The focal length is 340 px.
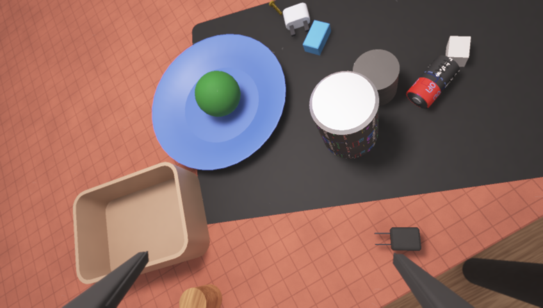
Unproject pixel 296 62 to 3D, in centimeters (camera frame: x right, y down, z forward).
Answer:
(3.9, -13.9, 51.7)

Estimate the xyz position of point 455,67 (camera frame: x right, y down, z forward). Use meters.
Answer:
(0.228, -0.107, 0.420)

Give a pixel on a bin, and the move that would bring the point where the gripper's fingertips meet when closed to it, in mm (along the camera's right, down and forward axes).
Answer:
(139,221), offset (-201, 64, 390)

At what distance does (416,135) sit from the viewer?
440mm

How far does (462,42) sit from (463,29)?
0.041 m

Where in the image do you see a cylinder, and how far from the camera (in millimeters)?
(202,297), 417 millimeters

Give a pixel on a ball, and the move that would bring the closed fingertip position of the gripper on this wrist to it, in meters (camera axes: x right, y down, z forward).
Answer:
(217, 94), offset (-0.074, -0.121, 0.337)

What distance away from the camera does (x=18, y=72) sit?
0.695 m

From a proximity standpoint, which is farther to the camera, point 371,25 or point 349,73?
point 371,25

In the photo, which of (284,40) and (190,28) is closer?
(284,40)

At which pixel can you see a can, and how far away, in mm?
[346, 113], 359 mm

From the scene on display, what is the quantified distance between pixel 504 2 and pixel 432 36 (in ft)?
0.321

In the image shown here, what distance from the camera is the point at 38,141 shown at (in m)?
0.628

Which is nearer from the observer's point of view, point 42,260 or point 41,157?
point 42,260

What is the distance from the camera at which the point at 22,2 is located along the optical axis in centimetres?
75.1

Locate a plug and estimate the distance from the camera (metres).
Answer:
(404, 239), 0.389 metres

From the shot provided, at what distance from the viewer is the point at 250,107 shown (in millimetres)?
515

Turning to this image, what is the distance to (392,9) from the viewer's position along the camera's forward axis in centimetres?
49.5

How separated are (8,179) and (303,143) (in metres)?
0.551

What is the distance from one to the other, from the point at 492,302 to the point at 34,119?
141.8cm

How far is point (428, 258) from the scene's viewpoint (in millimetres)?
400

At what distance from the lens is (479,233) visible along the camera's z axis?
0.392m

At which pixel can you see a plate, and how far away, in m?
(230,131), 0.514 m
